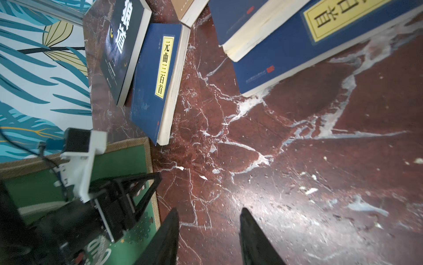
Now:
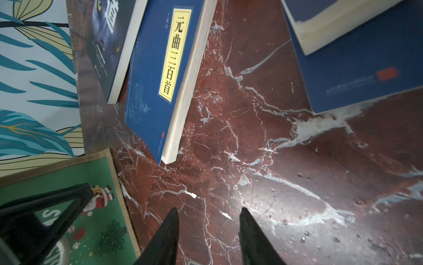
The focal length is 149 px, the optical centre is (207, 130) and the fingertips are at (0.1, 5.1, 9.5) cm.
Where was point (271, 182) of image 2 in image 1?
[229, 146]
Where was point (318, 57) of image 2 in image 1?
[241, 62]
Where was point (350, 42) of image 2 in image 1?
[254, 53]
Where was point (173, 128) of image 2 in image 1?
[164, 117]
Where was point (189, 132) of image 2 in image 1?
[177, 120]
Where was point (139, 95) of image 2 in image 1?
[141, 97]
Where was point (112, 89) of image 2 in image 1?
[121, 95]
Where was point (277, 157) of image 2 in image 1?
[230, 128]
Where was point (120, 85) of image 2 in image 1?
[126, 91]
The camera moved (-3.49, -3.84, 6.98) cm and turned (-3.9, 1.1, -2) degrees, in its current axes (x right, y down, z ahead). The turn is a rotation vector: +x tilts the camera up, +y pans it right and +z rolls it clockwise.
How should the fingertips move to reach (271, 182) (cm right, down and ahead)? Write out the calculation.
Same point in image 1: (229, 146)
Lens distortion: small
Corrected for the turn = (229, 146) rotated by (3.9, -1.1, 2) degrees = (226, 136)
Disparity in y = 136 - 182 = -46 px
Pixels from centre = 136 - 130 = 6 px
Depth = (focal length * move down - pixels from centre * move ahead) / disparity = (149 * (-3.84) - 6 * 6.98) / (-46) = (-572.16 - 41.88) / (-46) = -614.04 / (-46) = 13.3 cm
Right of the camera ~ 5.7 cm
Down from the camera ~ 4.4 cm
Offset = (right, down, depth) - fingertips = (5.7, 4.4, 13.3) - (0.1, 5.1, 9.5) = (5.6, -0.7, 3.8) cm
Would the fingertips close on that exact spot? no
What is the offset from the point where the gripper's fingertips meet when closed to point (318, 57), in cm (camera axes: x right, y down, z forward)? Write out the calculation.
Same point in image 1: (241, 62)
Lens distortion: small
Corrected for the turn = (241, 62) rotated by (3.9, -1.1, 2) degrees = (242, 51)
Disparity in x = 242 - 318 = -76 px
Pixels from centre = 242 - 207 = 35 px
Depth = (focal length * move right - pixels from centre * move ahead) / disparity = (149 * (-3.49) - 35 * 6.98) / (-76) = (-520.01 - 244.3) / (-76) = -764.31 / (-76) = 10.1 cm
Right of the camera ~ 7.5 cm
Down from the camera ~ -4.6 cm
Offset = (right, down, depth) - fingertips = (7.5, -4.6, 10.1) - (0.1, 5.1, 9.5) = (7.4, -9.7, 0.6) cm
Would the fingertips close on that exact spot? no
